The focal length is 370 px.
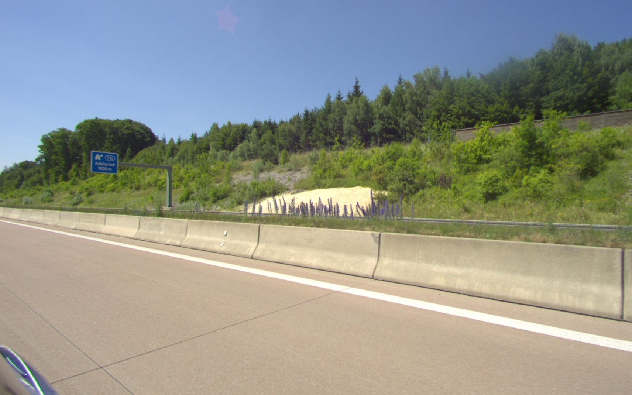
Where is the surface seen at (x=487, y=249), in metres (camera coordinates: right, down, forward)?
(2.57, 0.76, 5.46)

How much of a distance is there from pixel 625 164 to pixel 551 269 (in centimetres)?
3136

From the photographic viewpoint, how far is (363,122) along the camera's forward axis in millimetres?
73688

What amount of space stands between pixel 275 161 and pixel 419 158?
104ft

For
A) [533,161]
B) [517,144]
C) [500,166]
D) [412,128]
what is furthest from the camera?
[412,128]

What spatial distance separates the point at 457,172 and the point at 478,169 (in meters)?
1.89

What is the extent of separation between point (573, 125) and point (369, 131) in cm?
3609

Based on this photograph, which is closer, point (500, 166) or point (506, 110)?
point (500, 166)

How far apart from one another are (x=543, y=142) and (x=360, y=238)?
98.5ft

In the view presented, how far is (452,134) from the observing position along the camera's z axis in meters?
38.9

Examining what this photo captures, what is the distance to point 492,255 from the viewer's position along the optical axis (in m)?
5.39

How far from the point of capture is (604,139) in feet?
98.5

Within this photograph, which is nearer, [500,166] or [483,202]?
[483,202]

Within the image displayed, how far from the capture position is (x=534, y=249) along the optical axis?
199 inches

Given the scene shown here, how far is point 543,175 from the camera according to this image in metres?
28.4

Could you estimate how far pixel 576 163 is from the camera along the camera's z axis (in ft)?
89.5

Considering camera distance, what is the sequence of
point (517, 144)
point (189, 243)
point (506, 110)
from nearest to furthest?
point (189, 243) → point (517, 144) → point (506, 110)

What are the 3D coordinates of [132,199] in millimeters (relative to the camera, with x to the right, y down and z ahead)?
(-39457, 295, 80183)

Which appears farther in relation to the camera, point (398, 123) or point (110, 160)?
point (398, 123)

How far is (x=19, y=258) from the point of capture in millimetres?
9528

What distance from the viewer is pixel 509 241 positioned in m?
5.27

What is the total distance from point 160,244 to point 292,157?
54347mm

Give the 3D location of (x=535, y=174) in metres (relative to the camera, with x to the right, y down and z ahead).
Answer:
(17.80, -1.81, 29.46)
